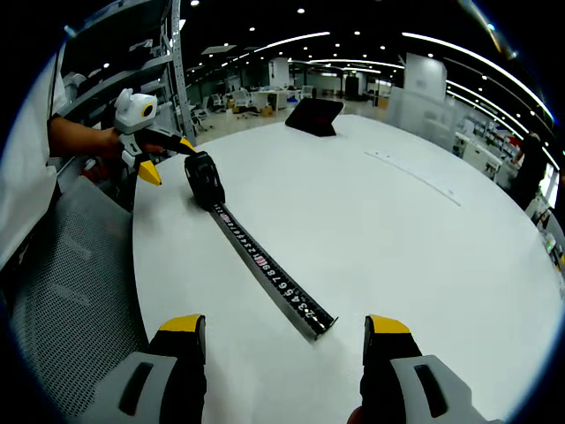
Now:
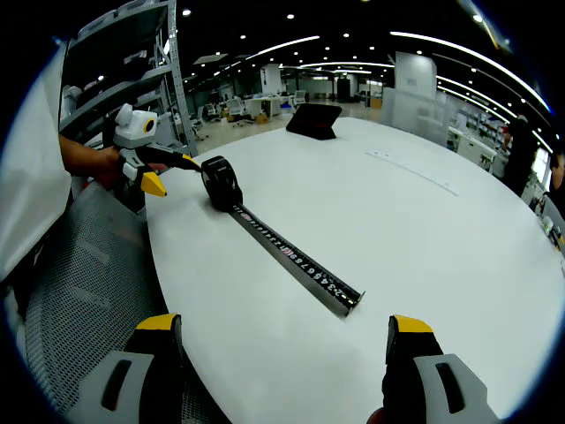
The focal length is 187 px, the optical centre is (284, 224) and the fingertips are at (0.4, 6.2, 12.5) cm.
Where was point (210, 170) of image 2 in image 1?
[192, 167]
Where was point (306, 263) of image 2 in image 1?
[279, 276]
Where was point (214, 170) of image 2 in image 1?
[195, 166]
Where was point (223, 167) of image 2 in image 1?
[205, 164]
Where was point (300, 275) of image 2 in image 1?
[270, 289]
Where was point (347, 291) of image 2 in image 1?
[319, 313]
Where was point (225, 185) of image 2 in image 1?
[205, 183]
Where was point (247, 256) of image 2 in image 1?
[220, 261]
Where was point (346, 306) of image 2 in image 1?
[315, 331]
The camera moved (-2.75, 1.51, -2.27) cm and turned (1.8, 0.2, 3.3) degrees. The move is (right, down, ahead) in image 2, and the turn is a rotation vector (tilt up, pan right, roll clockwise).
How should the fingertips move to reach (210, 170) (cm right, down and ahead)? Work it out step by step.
Same point in image 1: (192, 167)
Lens distortion: too large to triangulate
Estimated depth ≈ 28.4 cm
Right of the camera ≈ -12.3 cm
Down from the camera ≈ -8.9 cm
Offset = (right, down, depth) - fingertips = (-12.3, -8.9, 28.4) - (0.4, 6.2, 12.5) = (-12.7, -15.1, 15.9) cm
Between the fingers? no
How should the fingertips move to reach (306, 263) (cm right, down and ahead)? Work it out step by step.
Same point in image 1: (279, 276)
Lens distortion: small
Corrected for the turn = (279, 276) rotated by (-1.8, -0.2, -3.3) degrees = (281, 283)
Disparity in x = 281 - 306 = -25 px
Pixels from centre = 281 - 284 = -3 px
Depth = (focal length × move right - pixels from centre × move ahead) / disparity = (187 × (-2.75) - (-3) × (-2.27)) / (-25) = (-514.25 - 6.81) / (-25) = -521.06 / (-25) = 20.8 cm
Right of the camera ≈ 2.5 cm
Down from the camera ≈ 4.5 cm
Offset = (right, down, depth) - fingertips = (2.5, 4.5, 20.8) - (0.4, 6.2, 12.5) = (2.1, -1.7, 8.3) cm
Between the fingers? no
